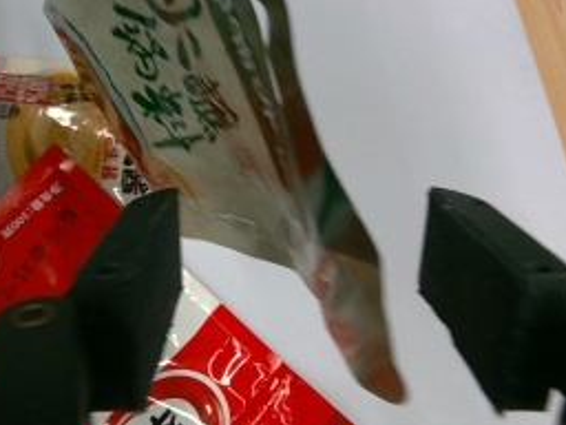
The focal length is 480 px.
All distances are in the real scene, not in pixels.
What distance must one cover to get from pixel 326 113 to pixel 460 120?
105mm

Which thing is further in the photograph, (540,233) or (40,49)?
(540,233)

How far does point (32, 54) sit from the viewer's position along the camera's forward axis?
0.882ft

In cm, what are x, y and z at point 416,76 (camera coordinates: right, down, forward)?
(9.6, -9.8, 34.6)

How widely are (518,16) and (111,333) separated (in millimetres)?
420

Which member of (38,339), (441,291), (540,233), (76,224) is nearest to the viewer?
(38,339)

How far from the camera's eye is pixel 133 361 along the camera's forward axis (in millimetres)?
72

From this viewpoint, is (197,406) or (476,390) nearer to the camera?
(197,406)

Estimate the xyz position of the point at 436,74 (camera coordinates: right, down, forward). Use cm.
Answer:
(11.2, -10.1, 35.1)

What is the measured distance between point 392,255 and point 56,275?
0.655 feet

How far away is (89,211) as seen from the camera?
25.0 cm

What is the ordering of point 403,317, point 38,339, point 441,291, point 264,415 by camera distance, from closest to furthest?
point 38,339 → point 441,291 → point 264,415 → point 403,317

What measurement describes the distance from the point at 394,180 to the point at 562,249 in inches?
5.48

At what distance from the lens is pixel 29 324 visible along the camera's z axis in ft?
0.21

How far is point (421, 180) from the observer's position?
331mm

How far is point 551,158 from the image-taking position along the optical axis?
36.9 centimetres

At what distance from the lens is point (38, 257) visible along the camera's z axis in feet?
0.77

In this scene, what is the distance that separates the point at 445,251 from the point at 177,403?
0.21m

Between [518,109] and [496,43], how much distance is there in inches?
2.17

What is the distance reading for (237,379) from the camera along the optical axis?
269mm

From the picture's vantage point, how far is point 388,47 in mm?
343

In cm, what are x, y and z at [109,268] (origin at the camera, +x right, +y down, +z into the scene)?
(-2.6, 0.8, 7.2)

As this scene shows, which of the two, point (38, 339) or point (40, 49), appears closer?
point (38, 339)
